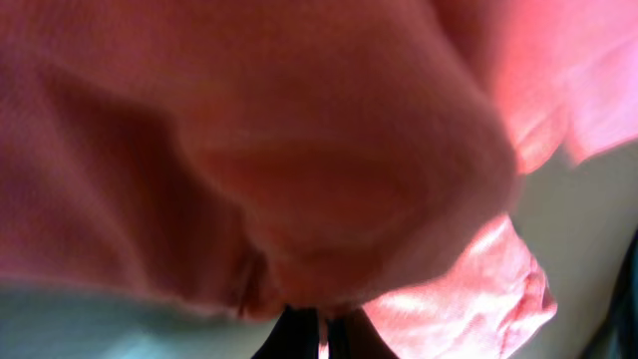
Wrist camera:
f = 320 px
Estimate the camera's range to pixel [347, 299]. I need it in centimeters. Depth: 7.9 centimeters.
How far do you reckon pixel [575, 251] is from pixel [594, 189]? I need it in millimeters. Roughly 49 millimeters in a straight line.
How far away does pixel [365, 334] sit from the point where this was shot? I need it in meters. That's 0.062 meters.
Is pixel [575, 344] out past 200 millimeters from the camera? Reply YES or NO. YES
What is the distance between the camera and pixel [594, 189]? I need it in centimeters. Depth: 18.9 centimeters.
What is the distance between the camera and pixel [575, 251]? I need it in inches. Estimated at 8.4 inches.
